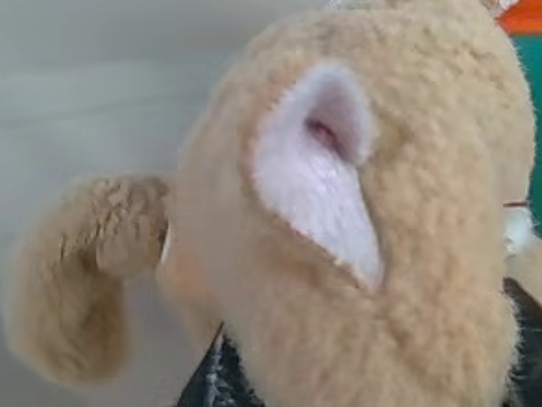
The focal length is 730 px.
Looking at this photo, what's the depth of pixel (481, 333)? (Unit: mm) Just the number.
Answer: 64
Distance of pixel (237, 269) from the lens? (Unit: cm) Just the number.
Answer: 6.9
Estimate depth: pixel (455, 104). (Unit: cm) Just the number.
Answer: 7.4
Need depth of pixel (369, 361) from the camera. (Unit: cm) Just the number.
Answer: 6.3
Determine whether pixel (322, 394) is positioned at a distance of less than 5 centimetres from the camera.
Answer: no
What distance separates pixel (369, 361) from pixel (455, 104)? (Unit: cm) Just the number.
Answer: 2.8
